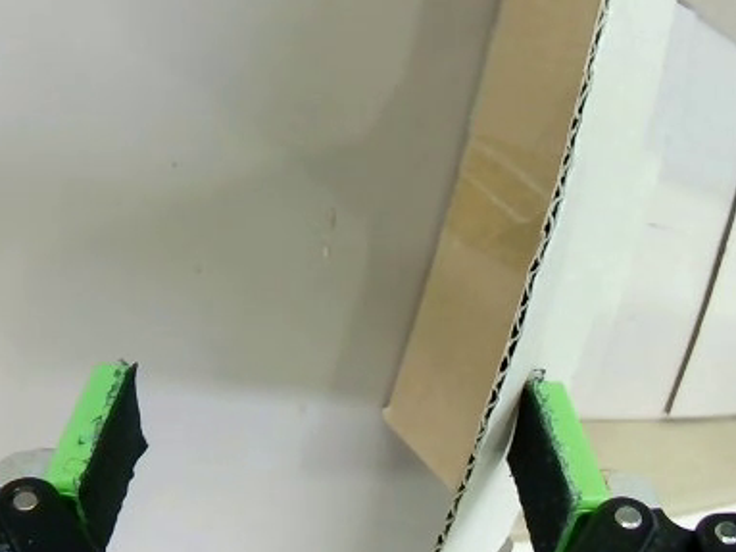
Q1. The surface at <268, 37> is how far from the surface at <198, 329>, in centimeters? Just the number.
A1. 12.5

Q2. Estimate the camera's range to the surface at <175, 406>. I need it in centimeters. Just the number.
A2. 29.5

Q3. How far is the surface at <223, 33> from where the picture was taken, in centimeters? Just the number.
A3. 25.6

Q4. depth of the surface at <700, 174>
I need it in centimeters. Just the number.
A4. 39.6

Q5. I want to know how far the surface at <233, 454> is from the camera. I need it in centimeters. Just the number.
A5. 31.4

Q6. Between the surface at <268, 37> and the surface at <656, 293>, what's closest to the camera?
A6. surface at <268, 37>

